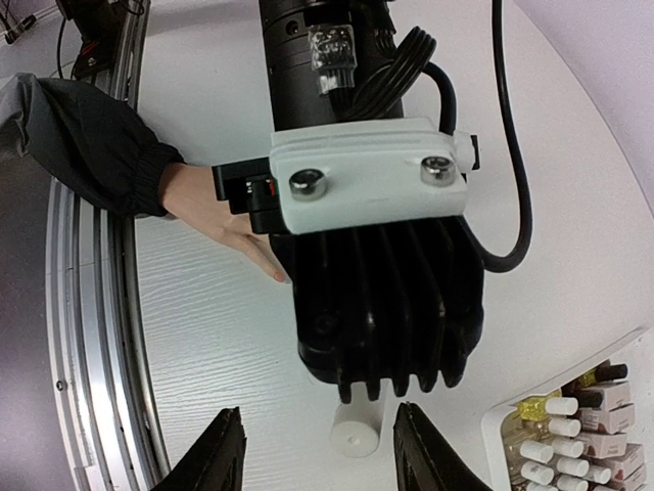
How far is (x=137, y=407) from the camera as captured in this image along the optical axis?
276mm

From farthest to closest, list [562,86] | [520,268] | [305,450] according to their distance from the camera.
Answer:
[562,86] → [520,268] → [305,450]

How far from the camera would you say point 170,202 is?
0.310m

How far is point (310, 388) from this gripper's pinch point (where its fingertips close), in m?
0.214

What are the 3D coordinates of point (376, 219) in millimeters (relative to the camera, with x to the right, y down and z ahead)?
(10, -5, 63)

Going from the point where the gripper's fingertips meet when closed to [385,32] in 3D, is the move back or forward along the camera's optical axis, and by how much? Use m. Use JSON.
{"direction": "forward", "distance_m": 0.025}

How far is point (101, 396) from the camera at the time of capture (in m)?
0.270

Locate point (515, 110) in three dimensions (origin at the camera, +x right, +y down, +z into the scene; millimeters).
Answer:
(274, -189, 414)

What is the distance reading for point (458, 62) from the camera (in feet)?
1.439

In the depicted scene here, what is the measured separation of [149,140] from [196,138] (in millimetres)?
80

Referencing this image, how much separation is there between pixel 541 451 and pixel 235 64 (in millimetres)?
544

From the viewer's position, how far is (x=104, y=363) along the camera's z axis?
0.281m

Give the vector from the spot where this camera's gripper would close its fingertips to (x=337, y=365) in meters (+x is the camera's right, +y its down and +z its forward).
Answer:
(0.004, -0.033, -0.038)

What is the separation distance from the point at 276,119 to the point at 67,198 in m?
0.337

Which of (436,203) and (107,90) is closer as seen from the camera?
(436,203)

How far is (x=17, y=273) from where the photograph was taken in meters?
0.301

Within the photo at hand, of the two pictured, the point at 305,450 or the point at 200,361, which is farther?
the point at 200,361

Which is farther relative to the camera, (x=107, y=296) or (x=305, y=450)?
(x=107, y=296)

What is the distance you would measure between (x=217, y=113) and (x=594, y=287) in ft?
1.652

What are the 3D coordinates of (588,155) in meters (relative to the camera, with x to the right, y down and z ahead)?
(0.392, -0.132, 0.399)

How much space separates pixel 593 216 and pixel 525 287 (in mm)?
167

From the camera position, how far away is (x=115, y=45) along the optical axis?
41.6 cm

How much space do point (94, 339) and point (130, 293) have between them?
6.0cm

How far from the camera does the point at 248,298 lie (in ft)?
1.048

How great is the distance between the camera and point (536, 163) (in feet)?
1.267

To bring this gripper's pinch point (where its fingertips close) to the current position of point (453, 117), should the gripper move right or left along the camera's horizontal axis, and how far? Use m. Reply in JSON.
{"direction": "right", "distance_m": 0.039}

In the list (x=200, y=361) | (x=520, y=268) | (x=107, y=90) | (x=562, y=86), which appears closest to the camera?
(x=200, y=361)
